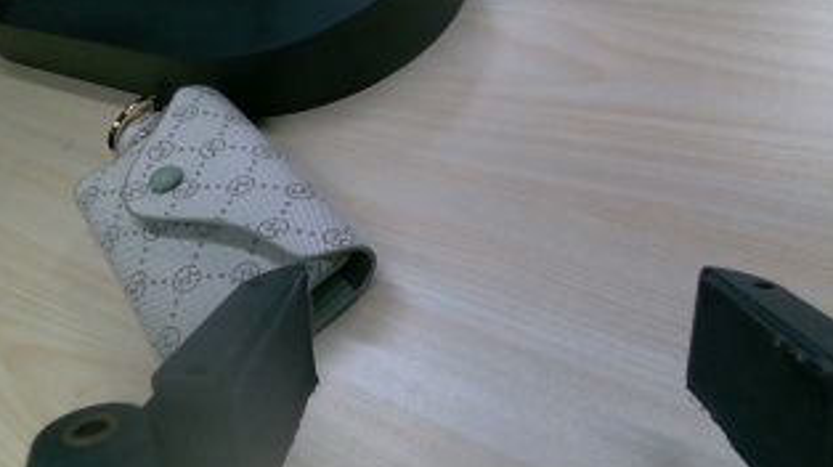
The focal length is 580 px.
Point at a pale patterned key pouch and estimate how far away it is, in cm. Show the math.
Location: (205, 216)
Endpoints: (135, 306), (291, 169)
Span in pixels = √((291 - 135)² + (306 - 169)²) = 208 px
Real span ≈ 6.0 cm
Depth = focal length × real span / span in pixels = 580 × 6.0 / 208 = 16.7 cm
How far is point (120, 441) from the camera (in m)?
0.061
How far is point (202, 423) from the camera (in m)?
0.066
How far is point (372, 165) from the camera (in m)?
0.202
